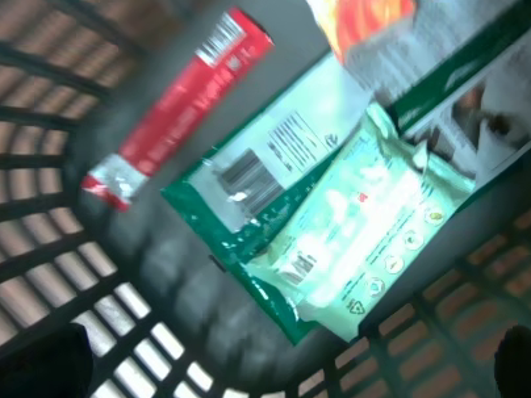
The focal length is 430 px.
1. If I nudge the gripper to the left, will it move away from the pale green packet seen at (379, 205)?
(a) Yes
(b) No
(a) Yes
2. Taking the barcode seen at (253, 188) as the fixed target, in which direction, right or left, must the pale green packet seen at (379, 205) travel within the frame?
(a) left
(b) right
(a) left
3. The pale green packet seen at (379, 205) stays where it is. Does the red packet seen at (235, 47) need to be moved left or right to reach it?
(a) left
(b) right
(b) right
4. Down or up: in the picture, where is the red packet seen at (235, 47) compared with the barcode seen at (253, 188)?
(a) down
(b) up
(b) up
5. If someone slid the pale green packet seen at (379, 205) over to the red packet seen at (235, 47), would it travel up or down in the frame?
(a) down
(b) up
(b) up
